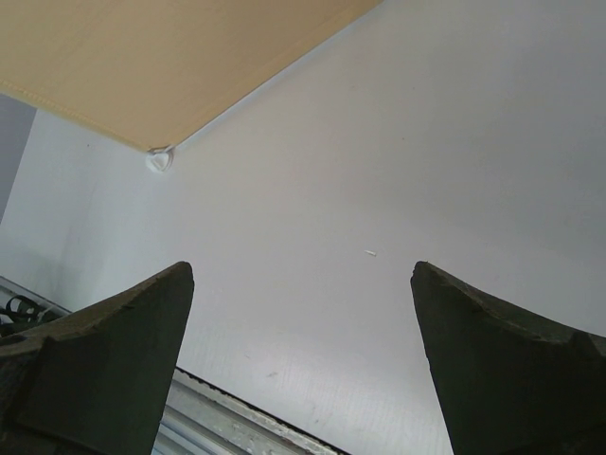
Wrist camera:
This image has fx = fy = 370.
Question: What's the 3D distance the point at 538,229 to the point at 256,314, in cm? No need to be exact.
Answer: Around 27cm, point to point.

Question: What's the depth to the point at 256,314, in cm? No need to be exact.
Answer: Roughly 39cm.

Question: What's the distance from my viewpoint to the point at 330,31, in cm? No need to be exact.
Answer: 40cm.

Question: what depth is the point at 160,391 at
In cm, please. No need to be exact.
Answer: Looks like 12cm.

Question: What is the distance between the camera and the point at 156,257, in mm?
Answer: The point at 156,257 sits about 463mm away.

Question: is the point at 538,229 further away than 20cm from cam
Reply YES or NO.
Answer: YES

